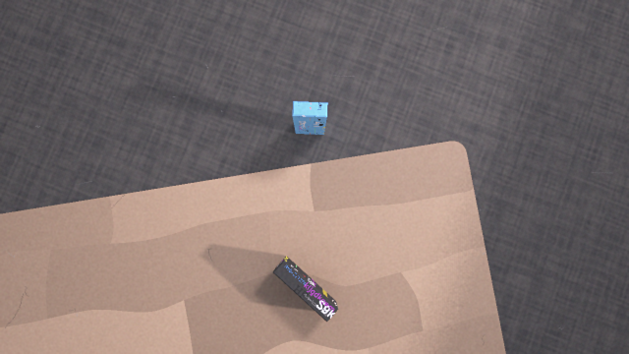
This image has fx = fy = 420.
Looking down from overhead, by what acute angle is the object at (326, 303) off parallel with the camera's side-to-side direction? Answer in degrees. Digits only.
42
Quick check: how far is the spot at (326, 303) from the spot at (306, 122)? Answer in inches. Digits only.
5
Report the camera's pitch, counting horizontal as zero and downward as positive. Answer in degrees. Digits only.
85
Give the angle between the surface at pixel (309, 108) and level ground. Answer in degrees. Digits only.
1
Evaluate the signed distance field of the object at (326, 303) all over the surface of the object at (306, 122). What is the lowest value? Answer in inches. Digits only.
4
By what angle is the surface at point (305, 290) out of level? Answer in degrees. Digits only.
0
